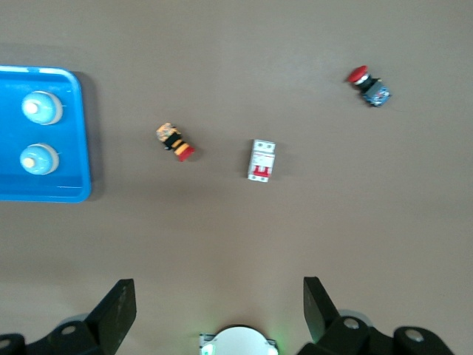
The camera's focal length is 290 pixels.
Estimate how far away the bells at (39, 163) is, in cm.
58.0
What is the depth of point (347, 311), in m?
0.689
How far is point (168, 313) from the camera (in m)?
0.698
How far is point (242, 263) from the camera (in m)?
0.657
